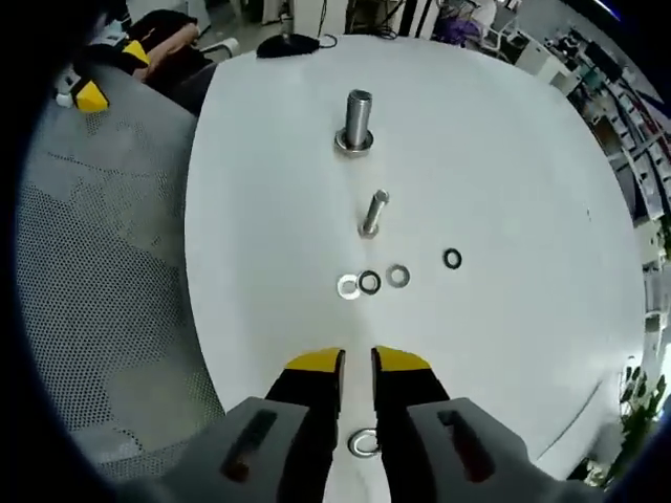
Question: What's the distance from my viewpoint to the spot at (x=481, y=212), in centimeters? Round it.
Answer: I'd say 21 centimeters.

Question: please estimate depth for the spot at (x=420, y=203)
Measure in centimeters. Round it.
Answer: Maybe 20 centimeters.

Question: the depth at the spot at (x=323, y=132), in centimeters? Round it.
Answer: Close to 21 centimeters.

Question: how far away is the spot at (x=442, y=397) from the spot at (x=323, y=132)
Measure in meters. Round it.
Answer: I'd say 0.25 meters.

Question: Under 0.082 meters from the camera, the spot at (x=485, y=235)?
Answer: no

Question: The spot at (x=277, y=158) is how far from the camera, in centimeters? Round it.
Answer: 20 centimeters from the camera.

